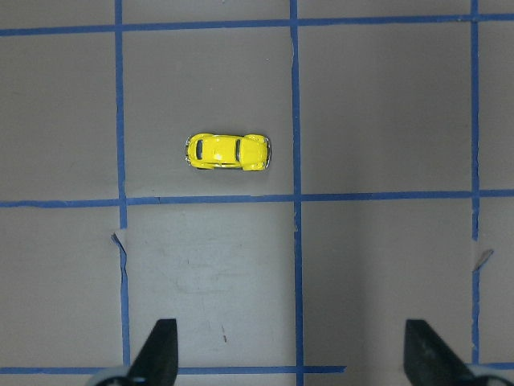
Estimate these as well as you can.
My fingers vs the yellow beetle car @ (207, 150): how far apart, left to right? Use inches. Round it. left 3 inches
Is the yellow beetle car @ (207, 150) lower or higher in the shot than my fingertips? higher
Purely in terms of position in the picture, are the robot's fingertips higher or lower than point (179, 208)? lower
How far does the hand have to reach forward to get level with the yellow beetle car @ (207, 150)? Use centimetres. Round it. 33 centimetres
